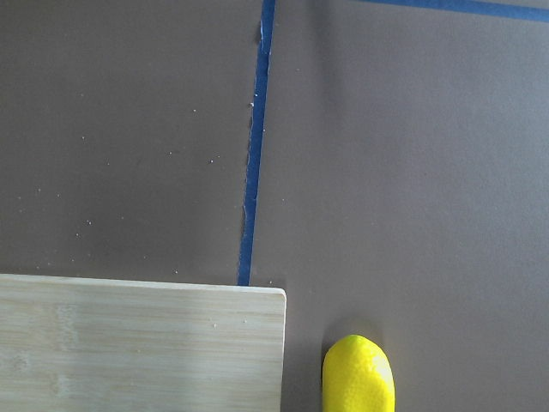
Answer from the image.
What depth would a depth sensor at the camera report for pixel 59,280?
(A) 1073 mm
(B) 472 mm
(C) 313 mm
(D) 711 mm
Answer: (C) 313 mm
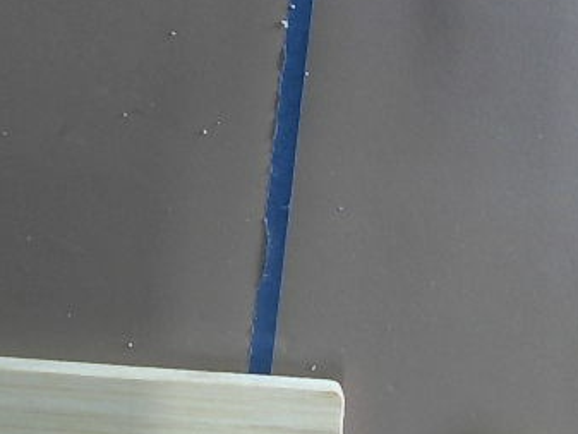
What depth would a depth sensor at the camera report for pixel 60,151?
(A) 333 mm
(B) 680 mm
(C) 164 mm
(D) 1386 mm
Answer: (A) 333 mm
